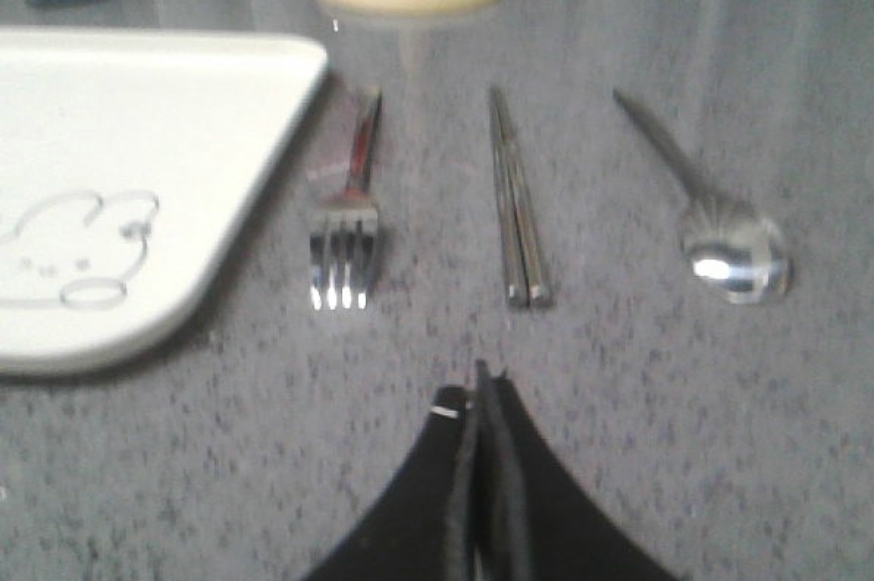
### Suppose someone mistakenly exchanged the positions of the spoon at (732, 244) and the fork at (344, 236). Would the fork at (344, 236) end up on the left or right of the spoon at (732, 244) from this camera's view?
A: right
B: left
A

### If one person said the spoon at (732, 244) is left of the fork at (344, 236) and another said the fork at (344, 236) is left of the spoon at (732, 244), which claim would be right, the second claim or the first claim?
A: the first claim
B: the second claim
B

